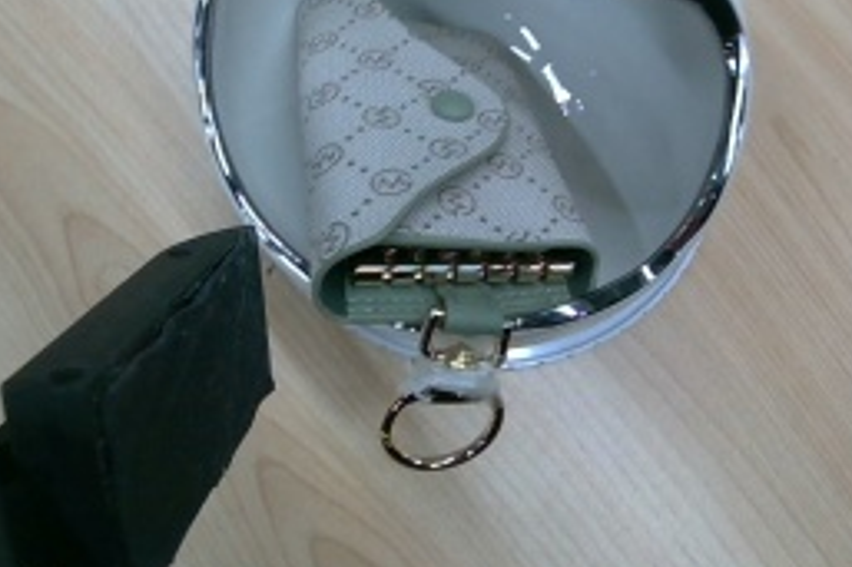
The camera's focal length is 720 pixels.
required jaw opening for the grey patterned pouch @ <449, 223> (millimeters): 58
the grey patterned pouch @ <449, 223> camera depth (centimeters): 15.0
